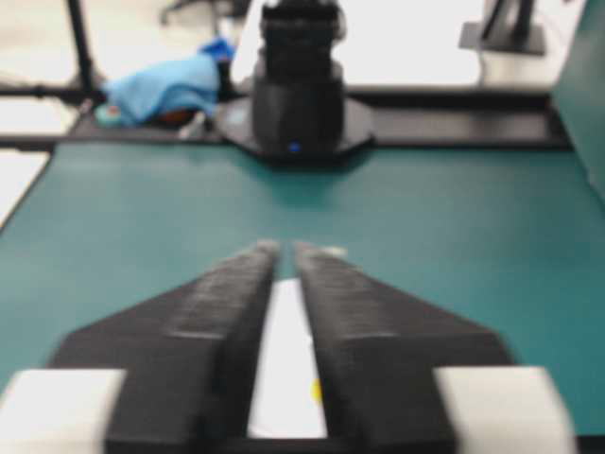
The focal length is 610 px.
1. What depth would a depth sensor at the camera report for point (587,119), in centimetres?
76.1 cm
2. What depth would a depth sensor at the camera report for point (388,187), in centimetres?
73.5 cm
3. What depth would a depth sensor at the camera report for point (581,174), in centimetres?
77.3 cm
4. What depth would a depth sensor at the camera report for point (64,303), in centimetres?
55.3 cm
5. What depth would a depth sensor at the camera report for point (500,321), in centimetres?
54.6 cm
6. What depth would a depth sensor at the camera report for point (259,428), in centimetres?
41.6 cm
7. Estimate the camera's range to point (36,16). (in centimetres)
351.5 cm
